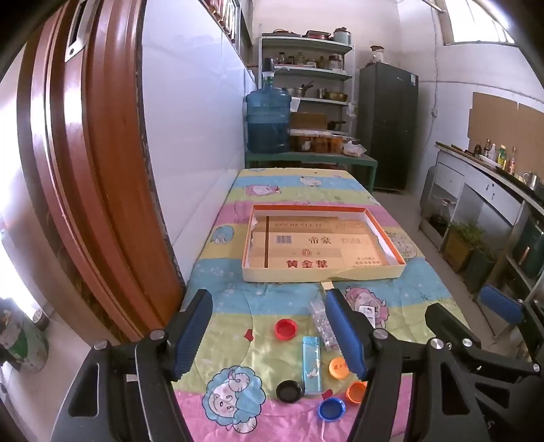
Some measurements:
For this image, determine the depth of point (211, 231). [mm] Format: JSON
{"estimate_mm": 494}
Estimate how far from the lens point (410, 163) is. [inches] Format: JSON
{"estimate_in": 78.9}
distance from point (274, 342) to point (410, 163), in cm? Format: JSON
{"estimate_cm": 266.3}
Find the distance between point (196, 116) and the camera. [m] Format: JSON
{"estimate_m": 0.357}
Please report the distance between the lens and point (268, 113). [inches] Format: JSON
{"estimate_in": 40.2}
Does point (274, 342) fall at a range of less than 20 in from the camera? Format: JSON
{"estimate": true}
